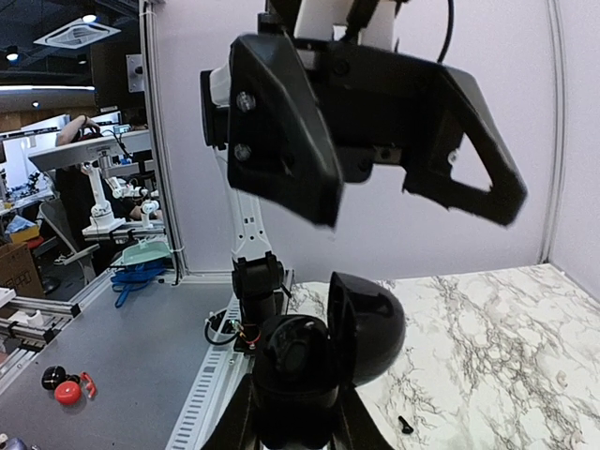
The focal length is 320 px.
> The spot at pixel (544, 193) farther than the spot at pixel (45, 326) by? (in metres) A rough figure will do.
0.11 m
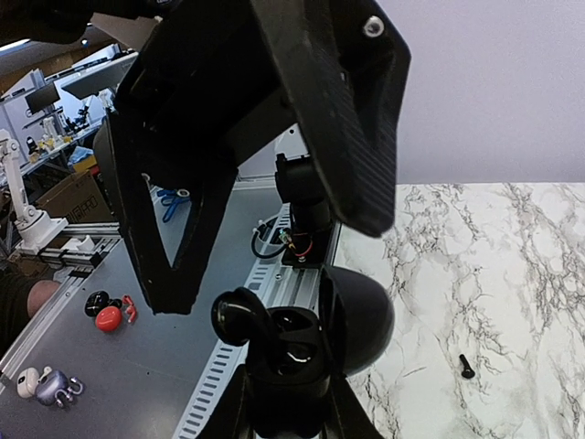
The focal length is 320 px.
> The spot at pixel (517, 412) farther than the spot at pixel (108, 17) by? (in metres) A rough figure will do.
0.13 m
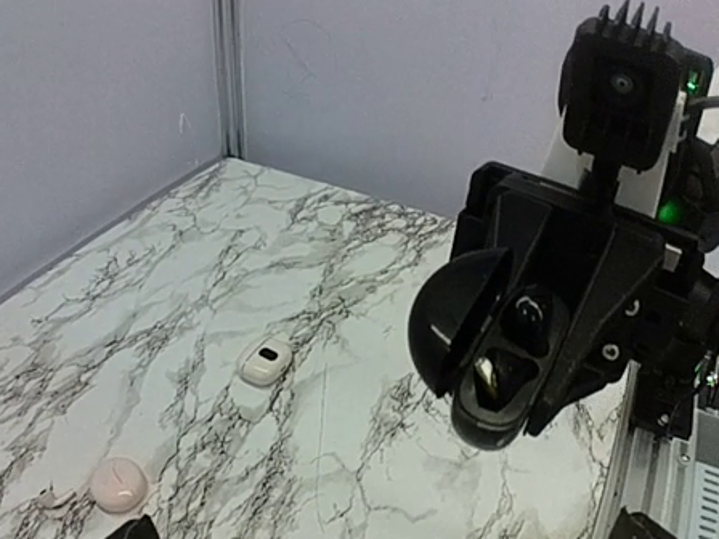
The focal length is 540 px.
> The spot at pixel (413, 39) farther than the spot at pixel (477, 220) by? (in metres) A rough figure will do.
0.49 m
